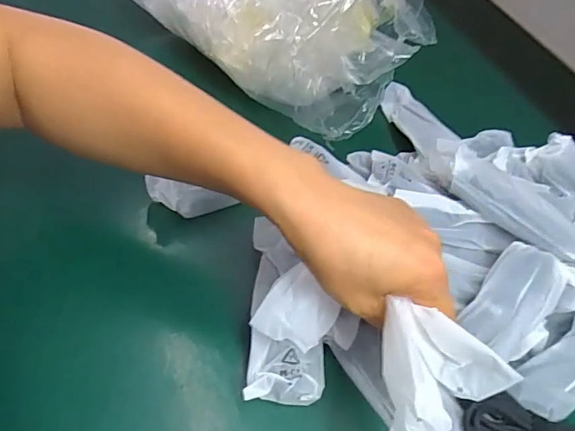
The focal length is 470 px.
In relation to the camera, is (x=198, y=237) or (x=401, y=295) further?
(x=198, y=237)

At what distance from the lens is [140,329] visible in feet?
1.24

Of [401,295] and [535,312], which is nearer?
[401,295]

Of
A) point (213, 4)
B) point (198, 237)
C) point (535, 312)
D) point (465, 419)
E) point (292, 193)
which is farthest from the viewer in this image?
point (213, 4)

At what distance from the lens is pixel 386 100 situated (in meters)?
0.54

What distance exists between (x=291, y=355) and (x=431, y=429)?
0.346ft

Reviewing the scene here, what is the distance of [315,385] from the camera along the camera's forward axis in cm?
30.1

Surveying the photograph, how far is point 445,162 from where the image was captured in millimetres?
403

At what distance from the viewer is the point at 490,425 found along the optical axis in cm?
30.7

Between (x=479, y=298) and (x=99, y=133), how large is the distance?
0.913 feet

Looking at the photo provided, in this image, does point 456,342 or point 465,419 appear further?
point 465,419

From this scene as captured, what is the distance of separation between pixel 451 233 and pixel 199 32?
307 mm

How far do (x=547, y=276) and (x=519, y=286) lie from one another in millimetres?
26

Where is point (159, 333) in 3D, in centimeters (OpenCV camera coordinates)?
(-10.7, 9.8, 38.1)

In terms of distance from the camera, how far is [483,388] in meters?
0.26

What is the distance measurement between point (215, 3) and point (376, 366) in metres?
0.35

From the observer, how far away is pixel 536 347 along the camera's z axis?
35.3 cm

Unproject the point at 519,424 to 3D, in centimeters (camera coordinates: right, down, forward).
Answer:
(14.9, 13.6, 31.3)

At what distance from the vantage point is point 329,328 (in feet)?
1.05

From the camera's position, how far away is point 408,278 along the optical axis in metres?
0.26

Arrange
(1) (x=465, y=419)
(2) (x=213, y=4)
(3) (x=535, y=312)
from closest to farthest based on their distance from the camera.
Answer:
(1) (x=465, y=419), (3) (x=535, y=312), (2) (x=213, y=4)

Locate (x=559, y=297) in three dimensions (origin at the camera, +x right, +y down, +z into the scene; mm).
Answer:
(194, 59, 347)

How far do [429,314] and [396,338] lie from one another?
0.084 ft
